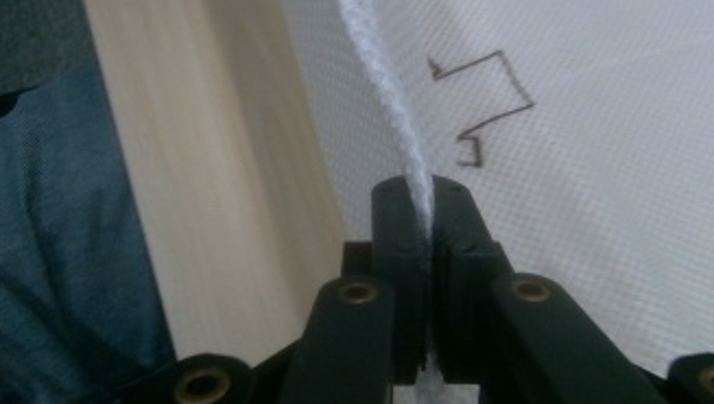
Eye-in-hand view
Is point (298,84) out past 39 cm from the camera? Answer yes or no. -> no
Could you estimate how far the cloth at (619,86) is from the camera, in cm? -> 22.4 cm
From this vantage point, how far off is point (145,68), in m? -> 0.222 m
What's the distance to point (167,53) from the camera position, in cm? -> 22.5 cm
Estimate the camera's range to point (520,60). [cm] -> 22.7 cm
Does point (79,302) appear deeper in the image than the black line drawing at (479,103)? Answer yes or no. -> yes
